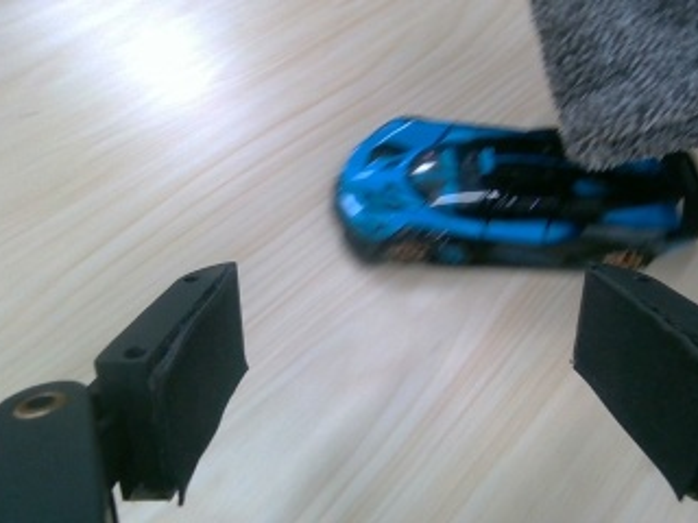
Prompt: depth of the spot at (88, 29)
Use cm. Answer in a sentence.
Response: From the lens, the spot at (88, 29) is about 28.5 cm away.

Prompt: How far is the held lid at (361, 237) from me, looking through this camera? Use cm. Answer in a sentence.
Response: I can't find the held lid in this picture.

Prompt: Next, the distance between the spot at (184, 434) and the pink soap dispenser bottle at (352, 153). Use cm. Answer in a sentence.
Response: I can't tell, because I don't see any pink soap dispenser bottle.

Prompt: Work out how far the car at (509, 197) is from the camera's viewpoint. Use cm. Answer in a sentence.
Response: In camera coordinates, the car at (509, 197) has a depth of 18.8 cm.

